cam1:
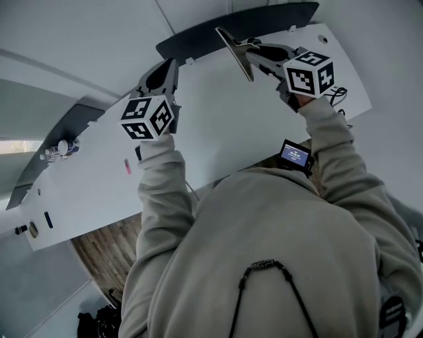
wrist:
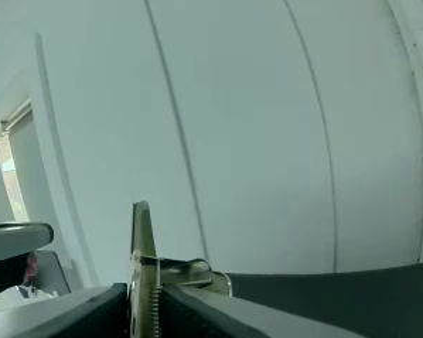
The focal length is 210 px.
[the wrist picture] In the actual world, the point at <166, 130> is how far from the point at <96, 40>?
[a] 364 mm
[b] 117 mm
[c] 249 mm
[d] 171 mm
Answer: [a]
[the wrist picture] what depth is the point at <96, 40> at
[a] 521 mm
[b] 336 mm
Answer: [a]
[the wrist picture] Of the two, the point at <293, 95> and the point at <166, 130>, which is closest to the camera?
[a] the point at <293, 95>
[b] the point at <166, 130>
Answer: [a]
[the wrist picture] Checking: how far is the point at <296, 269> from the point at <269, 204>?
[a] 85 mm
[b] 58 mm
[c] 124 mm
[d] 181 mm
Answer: [d]
